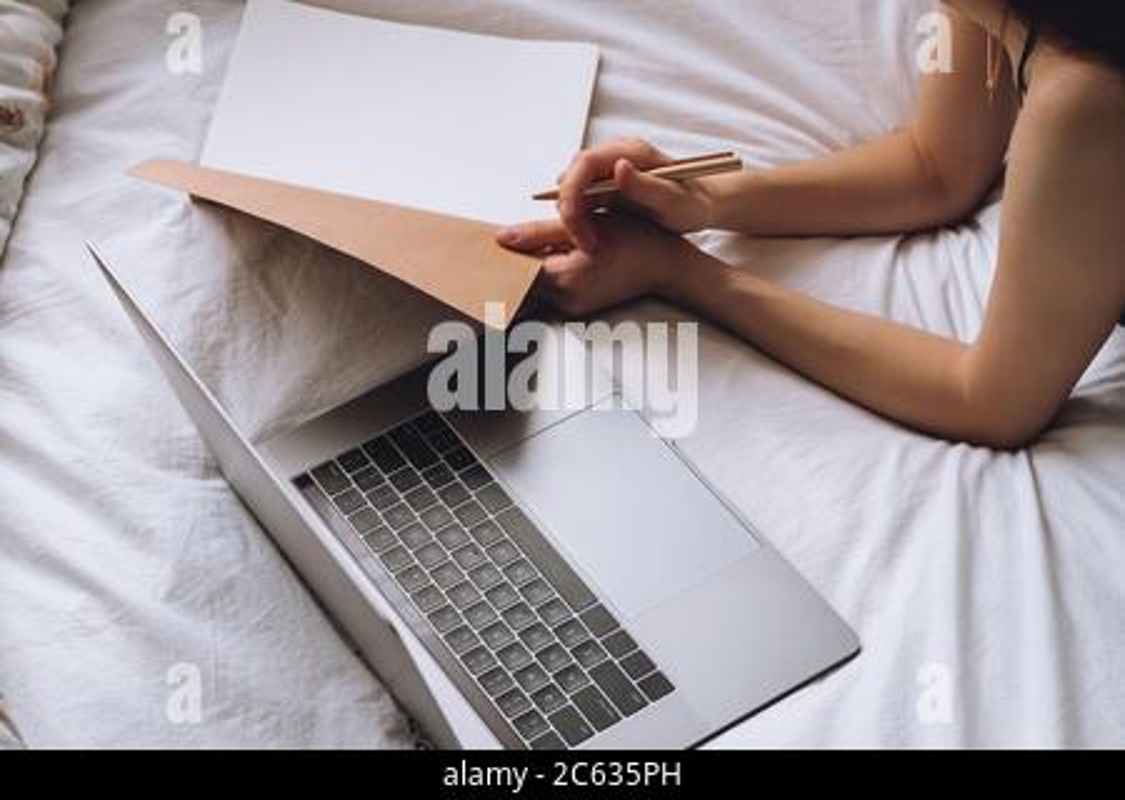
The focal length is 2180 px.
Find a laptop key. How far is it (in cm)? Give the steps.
Pixel: (546, 558)
Edge pixels: (503, 511), (588, 606)
Size in pixels = sqrt((588 - 503)**2 + (606 - 511)**2) = 127 px
Physical size ~ 8.3 cm
Depth = focal length * physical size / size in pixels = 2180 * 8.3 / 127 = 142.5 cm
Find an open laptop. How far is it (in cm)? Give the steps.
Pixel: (526, 561)
Edge pixels: (91, 246), (818, 673)
Size in pixels = sqrt((818 - 91)**2 + (673 - 246)**2) = 843 px
Physical size ~ 54.4 cm
Depth = focal length * physical size / size in pixels = 2180 * 54.4 / 843 = 140.7 cm
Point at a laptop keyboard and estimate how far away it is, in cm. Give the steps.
Pixel: (491, 586)
Edge pixels: (363, 446), (616, 723)
Size in pixels = sqrt((616 - 363)**2 + (723 - 446)**2) = 375 px
Physical size ~ 24.2 cm
Depth = focal length * physical size / size in pixels = 2180 * 24.2 / 375 = 140.7 cm
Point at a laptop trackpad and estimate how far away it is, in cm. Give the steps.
Pixel: (623, 508)
Edge pixels: (523, 443), (718, 571)
Size in pixels = sqrt((718 - 523)**2 + (571 - 443)**2) = 233 px
Physical size ~ 15.4 cm
Depth = focal length * physical size / size in pixels = 2180 * 15.4 / 233 = 144.1 cm
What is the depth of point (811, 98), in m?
1.692
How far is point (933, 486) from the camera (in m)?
1.459
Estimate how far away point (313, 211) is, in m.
1.486
